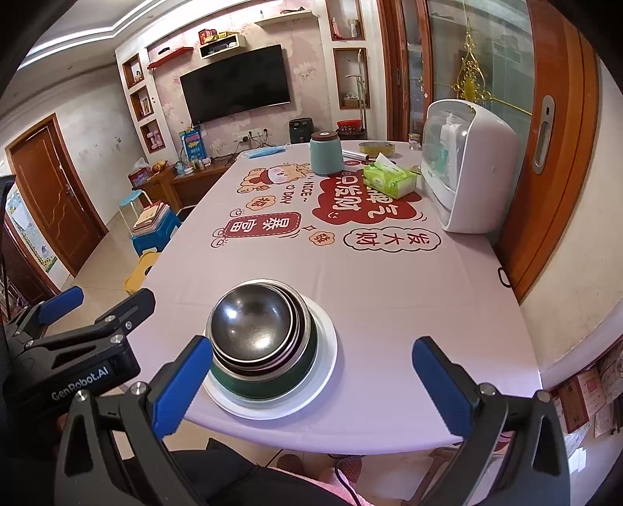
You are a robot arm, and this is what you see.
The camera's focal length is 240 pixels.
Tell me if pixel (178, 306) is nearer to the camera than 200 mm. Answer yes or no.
no
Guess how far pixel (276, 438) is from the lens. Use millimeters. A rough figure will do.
About 263 mm from the camera.
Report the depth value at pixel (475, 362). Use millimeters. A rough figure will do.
Pixel (475, 362) sits about 290 mm away.
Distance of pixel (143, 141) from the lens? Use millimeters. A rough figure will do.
Maybe 2025 mm.
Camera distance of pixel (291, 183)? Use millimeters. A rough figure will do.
It's about 751 mm away.
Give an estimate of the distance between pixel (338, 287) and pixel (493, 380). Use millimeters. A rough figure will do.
Straight line: 323 mm.
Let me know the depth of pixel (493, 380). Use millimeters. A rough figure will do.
Somewhere near 260 mm.
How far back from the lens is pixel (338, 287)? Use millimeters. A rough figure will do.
It's about 433 mm away.
